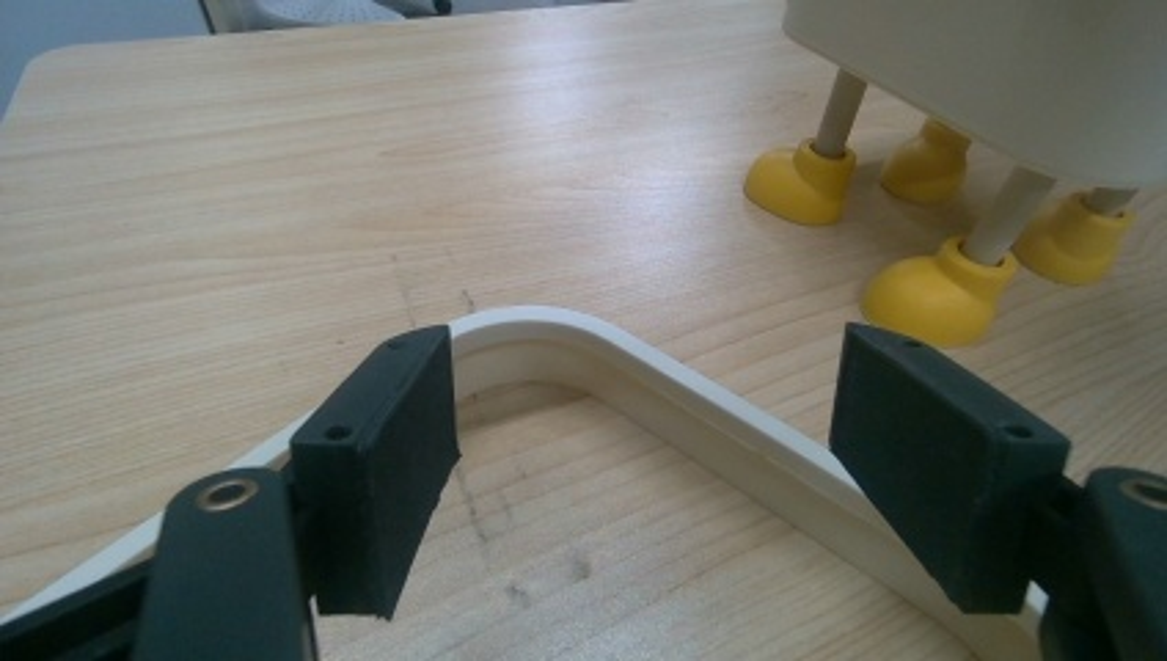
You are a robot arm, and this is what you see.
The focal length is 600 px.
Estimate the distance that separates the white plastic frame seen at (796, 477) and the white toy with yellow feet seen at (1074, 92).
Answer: around 12.0 centimeters
